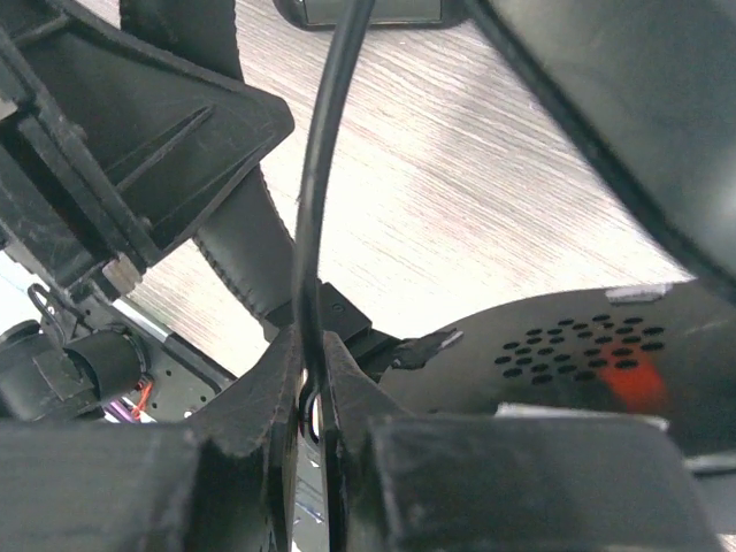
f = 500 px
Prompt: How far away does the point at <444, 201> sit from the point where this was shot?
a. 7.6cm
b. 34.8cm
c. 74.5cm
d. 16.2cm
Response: b

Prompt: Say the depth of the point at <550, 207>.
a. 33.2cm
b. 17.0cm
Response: a

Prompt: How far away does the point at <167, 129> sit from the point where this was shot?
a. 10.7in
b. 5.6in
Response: b

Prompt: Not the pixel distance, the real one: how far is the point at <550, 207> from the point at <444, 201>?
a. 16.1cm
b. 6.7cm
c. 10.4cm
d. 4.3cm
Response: b

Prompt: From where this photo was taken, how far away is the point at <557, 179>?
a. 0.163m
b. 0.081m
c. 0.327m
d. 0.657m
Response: c

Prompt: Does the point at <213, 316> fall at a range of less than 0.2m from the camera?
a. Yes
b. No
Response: b

